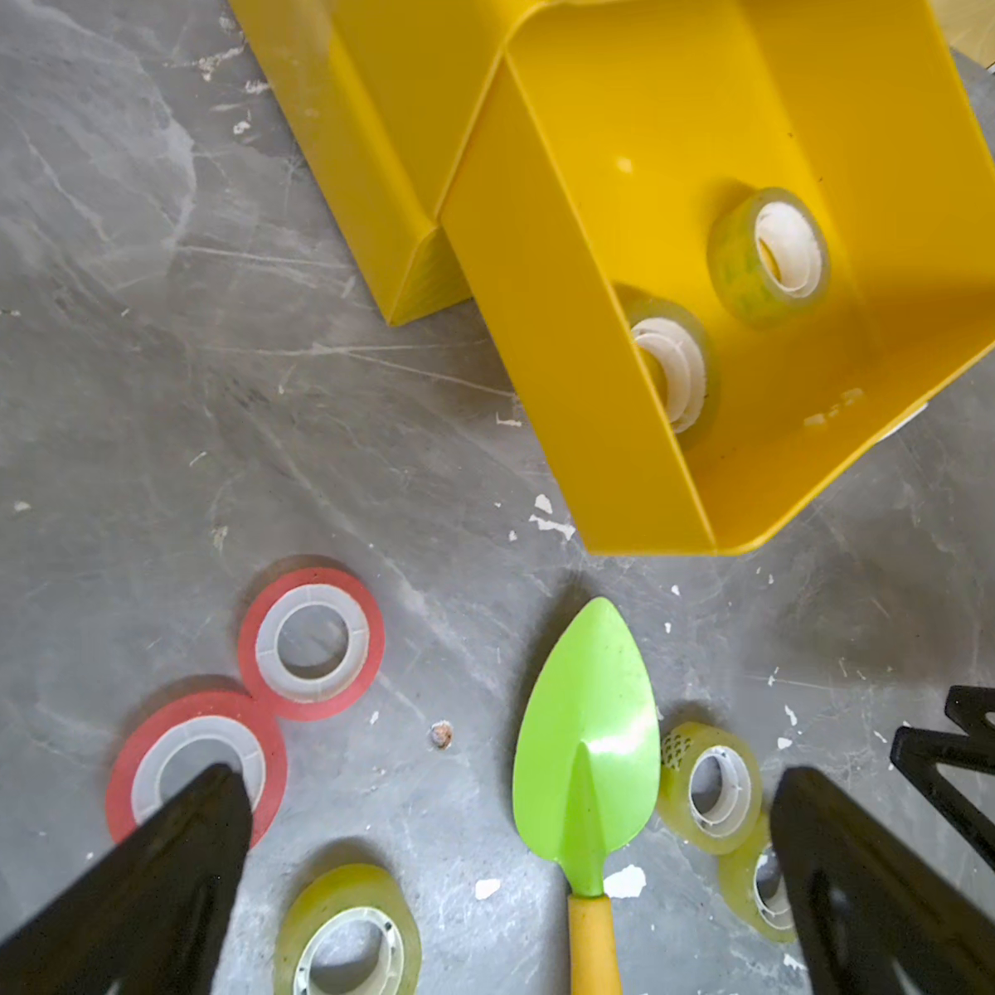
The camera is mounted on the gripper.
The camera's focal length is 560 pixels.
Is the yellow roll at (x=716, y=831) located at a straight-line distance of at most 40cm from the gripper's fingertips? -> Yes
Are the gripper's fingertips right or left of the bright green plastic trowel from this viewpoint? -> left
